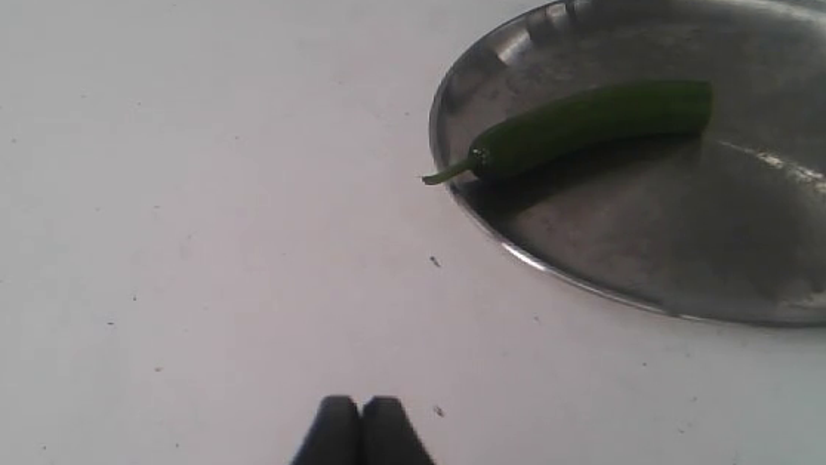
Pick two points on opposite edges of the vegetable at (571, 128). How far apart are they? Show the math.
True span ≈ 11.5 cm
Edges: (468, 153), (713, 95)
Span in pixels = √((713 - 468)² + (153 - 95)²) = 252 px
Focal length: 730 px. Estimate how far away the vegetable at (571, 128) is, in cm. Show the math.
Depth = focal length · true span / span in pixels = 730 · 11.5 / 252 = 33.3 cm
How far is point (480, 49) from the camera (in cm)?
41.9
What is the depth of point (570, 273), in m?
0.301
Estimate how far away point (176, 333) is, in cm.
30.7
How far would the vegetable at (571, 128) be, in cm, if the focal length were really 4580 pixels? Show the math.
Depth = focal length · true span / span in pixels = 4580 · 11.5 / 252 = 209.0 cm
